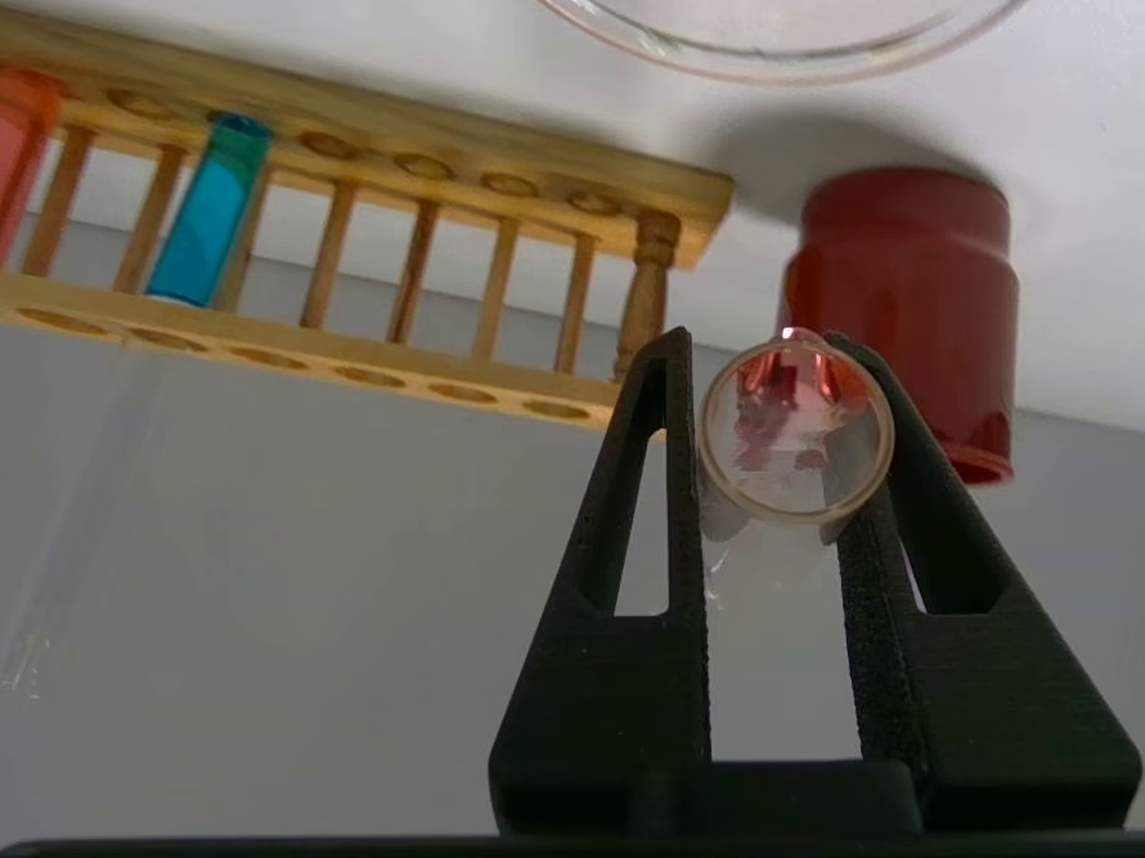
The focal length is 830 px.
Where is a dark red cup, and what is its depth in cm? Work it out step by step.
Pixel: (905, 306)
Opposite edges: (780, 319), (1016, 329)
Size in the image = √((1016 - 780)² + (329 - 319)²) = 236 px
Real size ≈ 7.3 cm
Distance from the camera = focal length × real size / size in the image = 830 × 7.3 / 236 = 25.7 cm
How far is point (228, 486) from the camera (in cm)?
41.7
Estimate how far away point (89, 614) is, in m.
0.393
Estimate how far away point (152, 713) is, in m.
0.393
